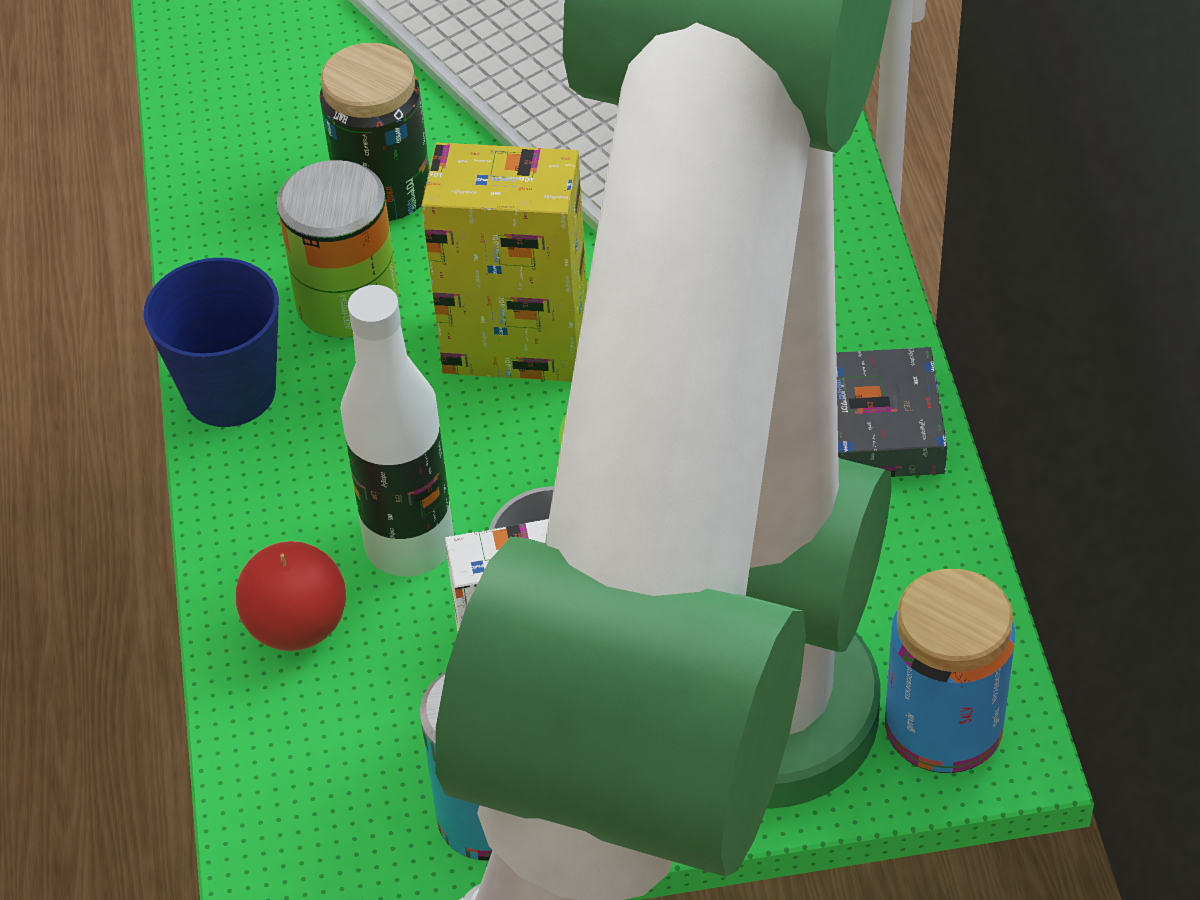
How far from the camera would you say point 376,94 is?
6.254 feet

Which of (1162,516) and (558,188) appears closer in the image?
(558,188)

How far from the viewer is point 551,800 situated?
3.440ft

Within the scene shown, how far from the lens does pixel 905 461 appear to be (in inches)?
71.17

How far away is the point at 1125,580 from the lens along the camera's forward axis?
2.15 metres

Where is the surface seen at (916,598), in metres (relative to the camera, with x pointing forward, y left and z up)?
(1.604, -0.187, -0.088)

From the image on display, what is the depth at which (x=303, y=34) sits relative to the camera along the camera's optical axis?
6.993 feet

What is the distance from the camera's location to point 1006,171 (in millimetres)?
2346

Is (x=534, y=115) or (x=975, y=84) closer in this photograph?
(x=534, y=115)

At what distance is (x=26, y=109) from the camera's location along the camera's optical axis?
3023 millimetres

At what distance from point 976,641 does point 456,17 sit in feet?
2.54

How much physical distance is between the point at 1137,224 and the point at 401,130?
537 millimetres

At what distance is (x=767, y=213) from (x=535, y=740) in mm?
243

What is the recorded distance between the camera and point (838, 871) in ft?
7.73

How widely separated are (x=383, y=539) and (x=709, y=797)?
2.503 ft

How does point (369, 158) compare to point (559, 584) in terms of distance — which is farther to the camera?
point (369, 158)

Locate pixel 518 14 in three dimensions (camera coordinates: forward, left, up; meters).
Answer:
(2.111, 0.063, 0.339)
